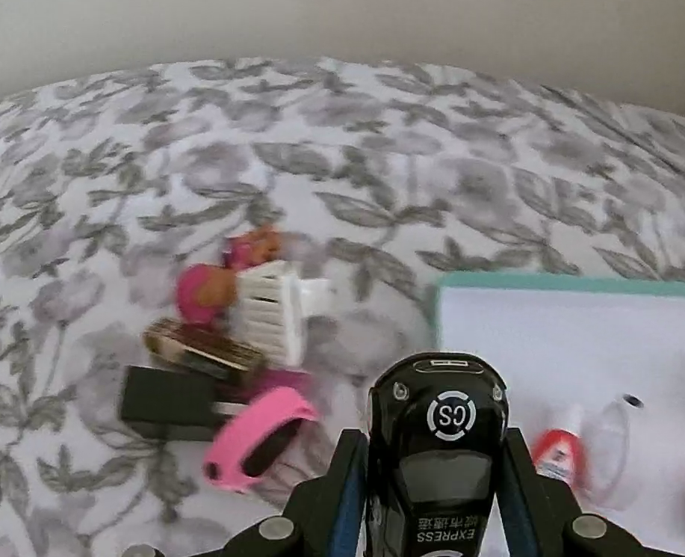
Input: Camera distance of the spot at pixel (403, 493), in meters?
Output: ~0.095 m
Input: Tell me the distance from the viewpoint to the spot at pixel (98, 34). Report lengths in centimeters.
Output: ~48.2 cm
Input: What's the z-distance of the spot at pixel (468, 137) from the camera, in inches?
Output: ~15.2 in
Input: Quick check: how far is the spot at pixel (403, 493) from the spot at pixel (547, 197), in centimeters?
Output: ~30.6 cm
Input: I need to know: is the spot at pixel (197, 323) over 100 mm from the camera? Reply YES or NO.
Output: YES
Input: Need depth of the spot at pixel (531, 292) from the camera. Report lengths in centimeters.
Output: ~27.2 cm
